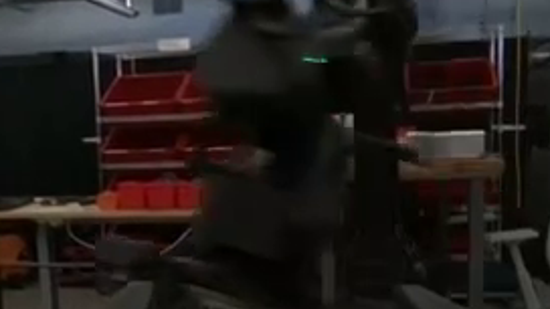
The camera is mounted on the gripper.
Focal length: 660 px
- the surface at column 162, row 154 observed depth (m): 3.58
- measured distance the surface at column 77, row 5 to the surface at column 96, row 85 (m): 1.44
- the surface at column 518, row 245 z-depth (m): 2.54
- the surface at column 542, row 267-to-surface at column 96, row 85 depth gap (m): 1.24
- the surface at column 538, row 285 distance to camera (m): 2.59
